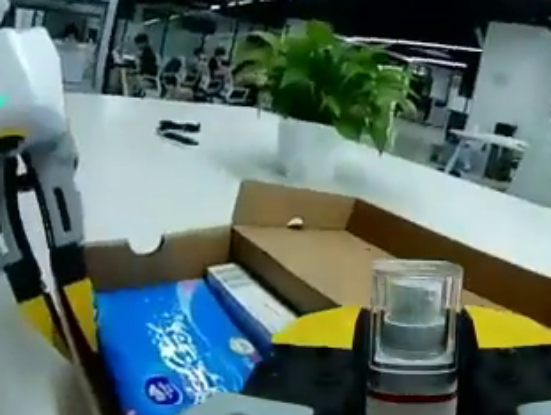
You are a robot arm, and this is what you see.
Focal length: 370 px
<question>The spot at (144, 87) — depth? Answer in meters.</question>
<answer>Maybe 5.37 m.</answer>
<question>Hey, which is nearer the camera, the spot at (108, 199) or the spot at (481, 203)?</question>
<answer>The spot at (108, 199) is nearer the lens.</answer>
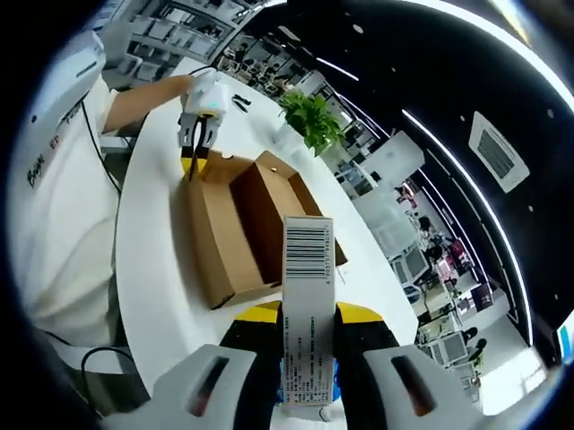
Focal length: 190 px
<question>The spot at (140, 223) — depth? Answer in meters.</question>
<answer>Maybe 0.23 m.</answer>
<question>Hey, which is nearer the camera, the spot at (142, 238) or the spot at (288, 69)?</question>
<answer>The spot at (142, 238) is nearer the lens.</answer>
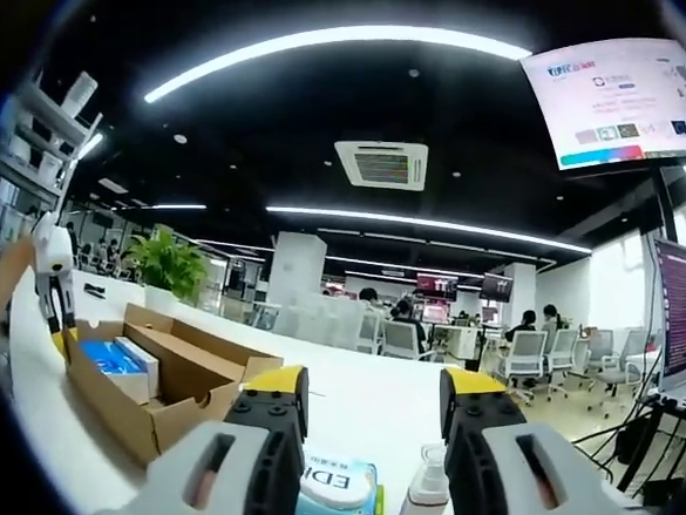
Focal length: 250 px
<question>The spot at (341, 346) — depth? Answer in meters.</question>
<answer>Maybe 1.17 m.</answer>
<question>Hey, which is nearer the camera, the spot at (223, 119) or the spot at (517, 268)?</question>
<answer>The spot at (223, 119) is nearer the lens.</answer>
